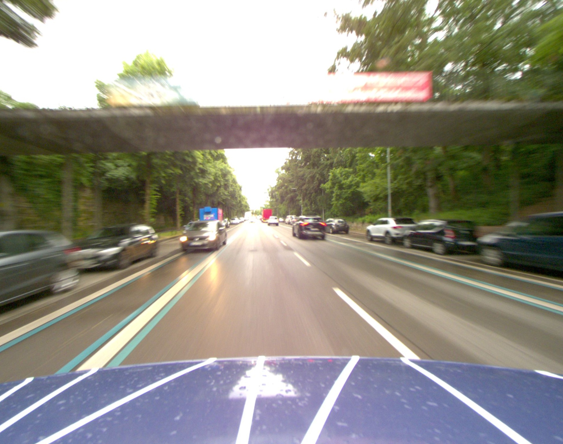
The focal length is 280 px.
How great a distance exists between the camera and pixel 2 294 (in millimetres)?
4253

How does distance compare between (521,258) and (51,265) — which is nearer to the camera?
(51,265)

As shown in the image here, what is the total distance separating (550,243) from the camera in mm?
7567

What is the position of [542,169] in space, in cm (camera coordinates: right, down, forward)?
(1465, -299, 1677)

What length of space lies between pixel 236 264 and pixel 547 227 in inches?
345

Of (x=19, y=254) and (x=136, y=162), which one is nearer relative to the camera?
(x=19, y=254)

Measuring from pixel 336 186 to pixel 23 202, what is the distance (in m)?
28.0

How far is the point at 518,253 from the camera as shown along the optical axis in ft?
27.5

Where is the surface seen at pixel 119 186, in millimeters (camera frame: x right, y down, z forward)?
(-13352, -2929, 21900)

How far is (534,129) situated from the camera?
11251 millimetres

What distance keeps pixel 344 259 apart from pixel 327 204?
110 ft

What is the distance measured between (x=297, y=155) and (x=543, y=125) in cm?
3611

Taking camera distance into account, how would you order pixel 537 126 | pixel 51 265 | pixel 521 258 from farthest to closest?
pixel 537 126 → pixel 521 258 → pixel 51 265

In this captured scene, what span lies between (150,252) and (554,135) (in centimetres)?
1706

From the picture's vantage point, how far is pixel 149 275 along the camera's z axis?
801 centimetres

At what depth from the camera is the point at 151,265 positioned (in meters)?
9.99

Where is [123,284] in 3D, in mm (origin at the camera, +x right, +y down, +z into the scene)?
(-4131, 1614, 6978)

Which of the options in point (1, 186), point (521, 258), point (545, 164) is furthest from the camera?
point (545, 164)

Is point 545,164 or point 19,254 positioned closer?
point 19,254

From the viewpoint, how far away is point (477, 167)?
20334 millimetres

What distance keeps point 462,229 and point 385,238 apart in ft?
14.6

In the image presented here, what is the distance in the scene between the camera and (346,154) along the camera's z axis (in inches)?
1394

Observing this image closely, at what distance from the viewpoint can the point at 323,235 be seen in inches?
691
